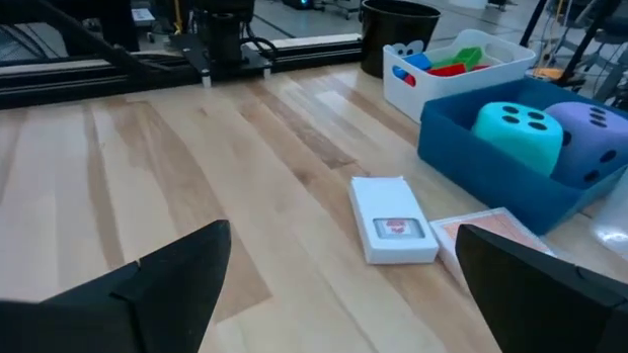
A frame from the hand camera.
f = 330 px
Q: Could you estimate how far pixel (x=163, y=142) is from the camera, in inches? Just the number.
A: 16
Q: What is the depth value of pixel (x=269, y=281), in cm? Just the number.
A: 26
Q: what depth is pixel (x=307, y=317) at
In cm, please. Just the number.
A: 24
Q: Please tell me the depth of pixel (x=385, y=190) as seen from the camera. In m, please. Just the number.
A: 0.33
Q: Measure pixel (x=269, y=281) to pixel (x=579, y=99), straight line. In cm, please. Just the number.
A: 49
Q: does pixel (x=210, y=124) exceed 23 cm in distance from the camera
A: yes
